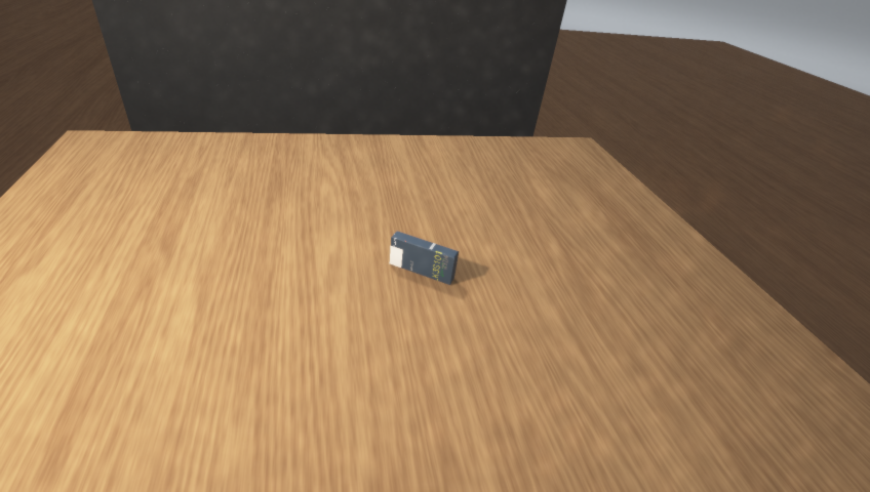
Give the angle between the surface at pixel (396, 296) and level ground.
0°
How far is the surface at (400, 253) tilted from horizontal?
90°
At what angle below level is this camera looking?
36°
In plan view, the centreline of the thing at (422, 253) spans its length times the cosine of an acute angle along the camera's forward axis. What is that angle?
72°
